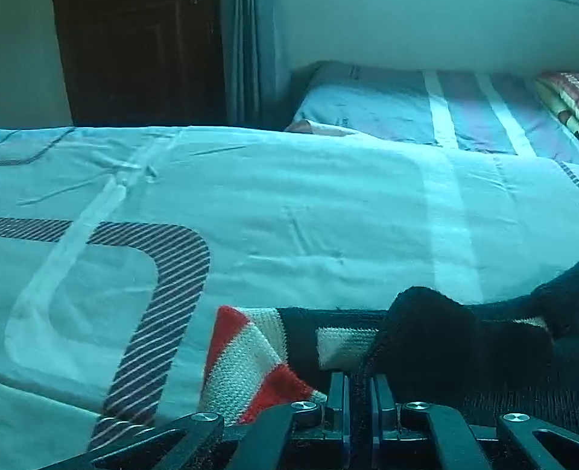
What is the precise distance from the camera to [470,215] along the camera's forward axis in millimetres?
274

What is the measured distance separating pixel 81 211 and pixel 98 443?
18.5cm

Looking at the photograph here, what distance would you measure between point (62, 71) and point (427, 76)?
5.352 feet

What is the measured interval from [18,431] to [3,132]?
1.390ft

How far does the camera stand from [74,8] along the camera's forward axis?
5.519 feet

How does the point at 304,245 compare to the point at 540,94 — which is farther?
the point at 540,94

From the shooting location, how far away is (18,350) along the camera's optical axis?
0.20 m

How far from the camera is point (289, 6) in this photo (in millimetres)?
1573

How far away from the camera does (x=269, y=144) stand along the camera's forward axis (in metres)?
0.36

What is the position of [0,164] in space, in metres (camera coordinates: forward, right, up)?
(0.383, -0.291, 0.077)

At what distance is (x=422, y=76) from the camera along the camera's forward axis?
1538 millimetres

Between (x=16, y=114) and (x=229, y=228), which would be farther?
(x=16, y=114)

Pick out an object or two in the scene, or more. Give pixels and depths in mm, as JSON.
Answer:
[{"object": "patterned bedsheet", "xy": [297, 222], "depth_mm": 274}]

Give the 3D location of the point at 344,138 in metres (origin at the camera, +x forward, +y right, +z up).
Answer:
(0.367, 0.044, 0.080)

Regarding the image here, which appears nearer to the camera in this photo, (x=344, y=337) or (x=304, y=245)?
(x=344, y=337)

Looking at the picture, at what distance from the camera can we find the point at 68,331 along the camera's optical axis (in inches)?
8.33

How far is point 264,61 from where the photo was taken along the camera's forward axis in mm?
1593

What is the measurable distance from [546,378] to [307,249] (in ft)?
0.47
